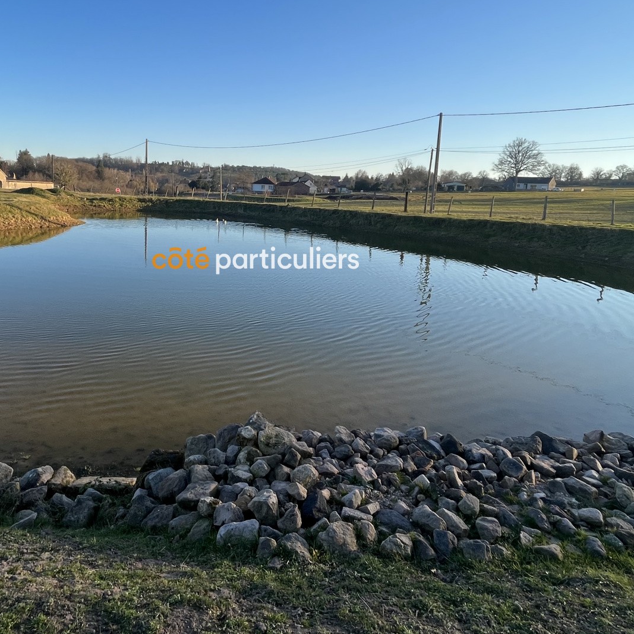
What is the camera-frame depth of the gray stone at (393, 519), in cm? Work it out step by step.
Edges: (377, 512), (412, 530)
Physical size parallel to the image plane ≈ 38.2 cm
Size in pixels = √((412 - 377)² + (530 - 512)²) = 39 px
Focal length ≈ 480 px
Depth = focal length · physical size / size in pixels = 480 · 38.2 / 39 = 470.2 cm
